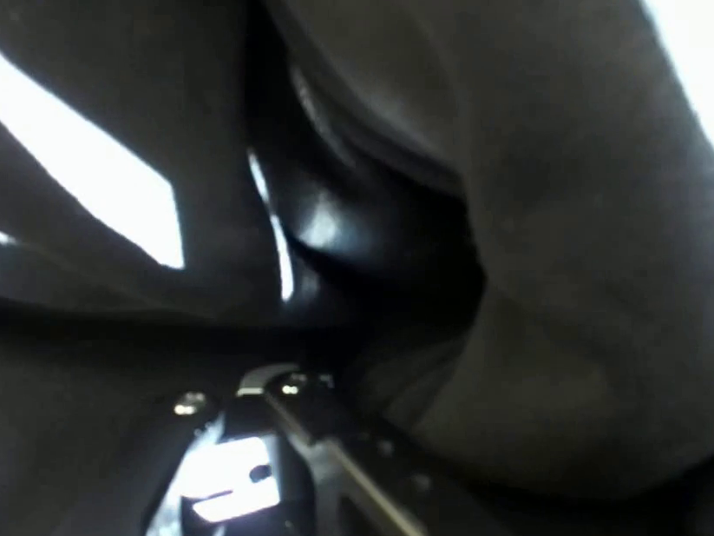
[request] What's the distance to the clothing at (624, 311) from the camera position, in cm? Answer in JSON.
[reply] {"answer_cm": 8.2}
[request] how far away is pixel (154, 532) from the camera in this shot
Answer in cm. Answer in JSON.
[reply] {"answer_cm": 8.4}
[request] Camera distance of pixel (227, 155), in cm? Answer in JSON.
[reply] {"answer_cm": 13.1}
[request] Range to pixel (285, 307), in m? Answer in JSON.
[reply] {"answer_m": 0.147}
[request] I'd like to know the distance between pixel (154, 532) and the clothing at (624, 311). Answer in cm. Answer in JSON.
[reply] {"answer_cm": 6.8}
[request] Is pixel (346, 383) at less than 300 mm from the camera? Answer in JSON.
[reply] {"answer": true}
